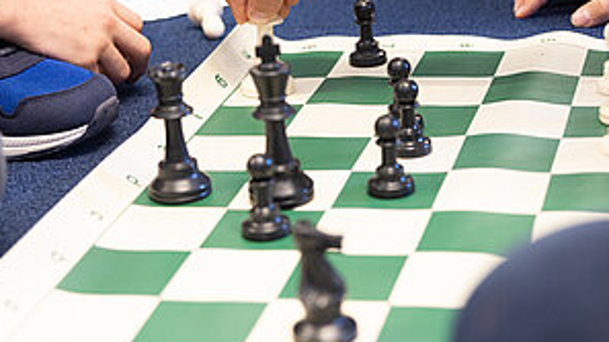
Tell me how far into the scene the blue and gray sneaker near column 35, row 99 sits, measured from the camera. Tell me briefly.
The blue and gray sneaker near column 35, row 99 is at a depth of 45.0 in.

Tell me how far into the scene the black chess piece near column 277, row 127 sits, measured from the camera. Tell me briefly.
The black chess piece near column 277, row 127 is at a depth of 40.6 in.

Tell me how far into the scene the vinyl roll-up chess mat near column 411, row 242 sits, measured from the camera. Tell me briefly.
The vinyl roll-up chess mat near column 411, row 242 is at a depth of 38.7 in.

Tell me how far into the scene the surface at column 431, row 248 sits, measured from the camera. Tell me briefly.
The surface at column 431, row 248 is at a depth of 38.4 in.

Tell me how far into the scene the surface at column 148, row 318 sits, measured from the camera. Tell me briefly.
The surface at column 148, row 318 is at a depth of 36.7 in.

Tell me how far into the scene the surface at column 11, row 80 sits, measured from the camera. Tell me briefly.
The surface at column 11, row 80 is at a depth of 45.1 in.

